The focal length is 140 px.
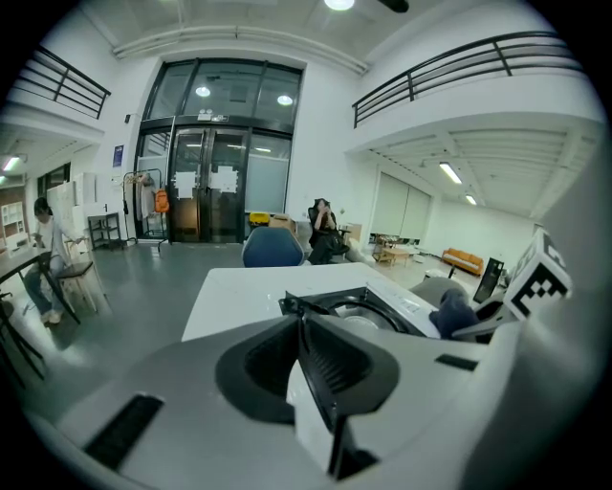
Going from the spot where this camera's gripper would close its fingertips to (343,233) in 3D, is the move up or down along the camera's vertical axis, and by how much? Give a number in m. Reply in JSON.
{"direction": "up", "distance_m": 0.238}

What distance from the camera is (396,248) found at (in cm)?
397.1

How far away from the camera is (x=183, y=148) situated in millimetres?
2078

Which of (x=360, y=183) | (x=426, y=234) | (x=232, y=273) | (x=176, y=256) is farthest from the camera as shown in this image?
(x=426, y=234)

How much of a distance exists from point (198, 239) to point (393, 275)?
14.318ft

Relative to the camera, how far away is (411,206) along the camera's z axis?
4269mm

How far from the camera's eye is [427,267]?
360.0 cm

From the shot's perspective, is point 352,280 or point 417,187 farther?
point 417,187

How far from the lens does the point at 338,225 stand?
303.7 centimetres

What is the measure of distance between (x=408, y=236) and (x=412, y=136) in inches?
158.28

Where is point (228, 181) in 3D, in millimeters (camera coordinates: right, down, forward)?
(-1533, -1284, 2612)

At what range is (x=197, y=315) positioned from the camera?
0.875 feet

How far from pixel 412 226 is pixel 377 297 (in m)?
5.841

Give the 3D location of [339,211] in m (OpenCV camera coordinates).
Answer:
(0.775, -0.688, 2.972)

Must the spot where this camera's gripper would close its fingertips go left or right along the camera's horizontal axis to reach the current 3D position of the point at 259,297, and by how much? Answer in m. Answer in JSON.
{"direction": "left", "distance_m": 0.129}

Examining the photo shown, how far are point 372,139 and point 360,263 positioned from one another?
2.651m

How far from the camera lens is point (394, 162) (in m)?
3.369

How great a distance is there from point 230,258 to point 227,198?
1286 millimetres

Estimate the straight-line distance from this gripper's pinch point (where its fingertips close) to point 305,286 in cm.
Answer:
36.2

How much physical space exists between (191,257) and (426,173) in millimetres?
6258

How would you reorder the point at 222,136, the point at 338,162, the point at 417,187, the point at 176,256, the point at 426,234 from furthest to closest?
the point at 426,234 > the point at 417,187 > the point at 338,162 > the point at 222,136 > the point at 176,256

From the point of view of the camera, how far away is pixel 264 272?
1.695 feet

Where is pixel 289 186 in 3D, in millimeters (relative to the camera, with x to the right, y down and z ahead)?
(-294, -1214, 2876)

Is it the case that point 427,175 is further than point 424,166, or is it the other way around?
point 427,175

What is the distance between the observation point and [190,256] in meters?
2.131

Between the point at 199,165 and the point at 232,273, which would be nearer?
the point at 232,273

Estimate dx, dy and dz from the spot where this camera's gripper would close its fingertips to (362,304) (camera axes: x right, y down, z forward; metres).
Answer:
(0.108, 0.065, 0.149)
